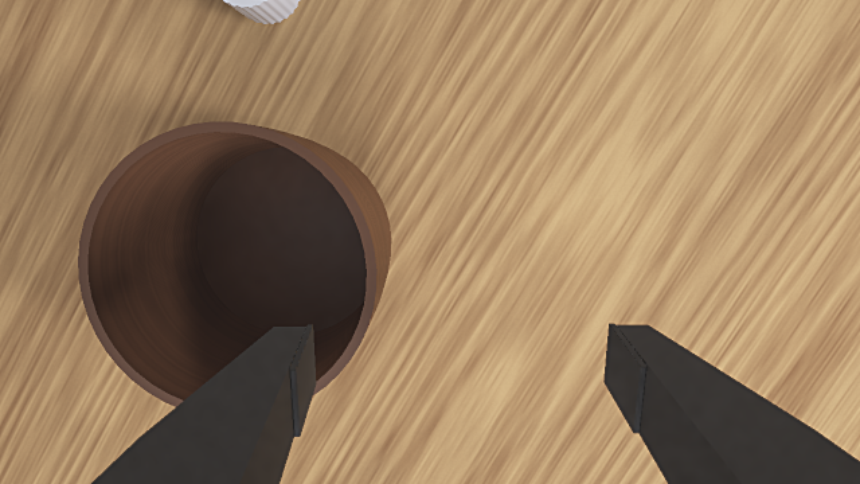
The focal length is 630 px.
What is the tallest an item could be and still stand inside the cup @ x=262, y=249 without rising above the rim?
67mm.
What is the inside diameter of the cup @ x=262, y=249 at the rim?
74mm.
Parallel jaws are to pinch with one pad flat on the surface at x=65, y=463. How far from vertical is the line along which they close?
0 deg.
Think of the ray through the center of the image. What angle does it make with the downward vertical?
7 deg.
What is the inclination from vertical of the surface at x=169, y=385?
1 deg.
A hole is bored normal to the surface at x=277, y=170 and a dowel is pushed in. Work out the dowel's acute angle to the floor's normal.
0 deg.
